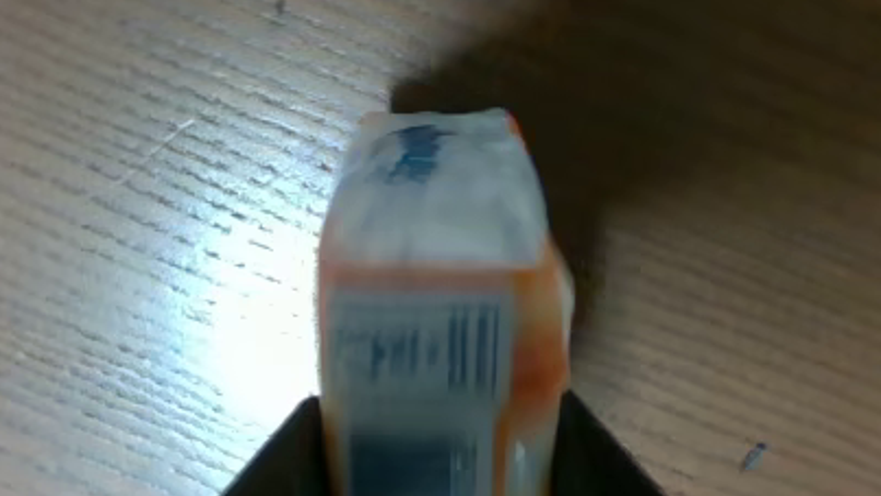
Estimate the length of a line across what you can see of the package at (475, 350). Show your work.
Actual span ≈ 2.8 cm
Opposite edges: (320, 350), (565, 350)
Span in pixels = 565 − 320 = 245 px
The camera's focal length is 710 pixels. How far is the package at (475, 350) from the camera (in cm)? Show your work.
Distance from the camera = focal length × actual span / span in pixels = 710 × 2.8 / 245 = 8.1 cm
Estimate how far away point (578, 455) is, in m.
0.074
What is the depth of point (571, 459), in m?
0.074
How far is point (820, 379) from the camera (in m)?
0.126
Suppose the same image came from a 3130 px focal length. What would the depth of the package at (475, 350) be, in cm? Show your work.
Distance from the camera = focal length × actual span / span in pixels = 3130 × 2.8 / 245 = 35.8 cm
